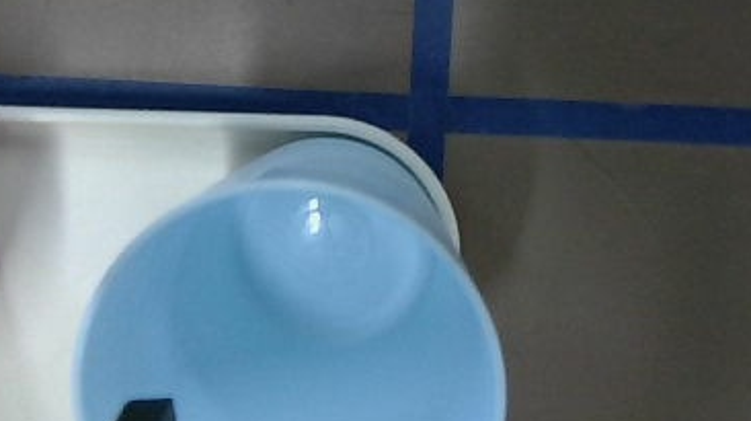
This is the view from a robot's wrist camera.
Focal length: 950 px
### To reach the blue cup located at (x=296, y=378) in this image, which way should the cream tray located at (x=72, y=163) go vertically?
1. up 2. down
2

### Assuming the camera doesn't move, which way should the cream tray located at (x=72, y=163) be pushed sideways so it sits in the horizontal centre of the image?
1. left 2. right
2

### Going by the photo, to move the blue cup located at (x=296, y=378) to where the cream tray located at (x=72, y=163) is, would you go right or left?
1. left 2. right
1

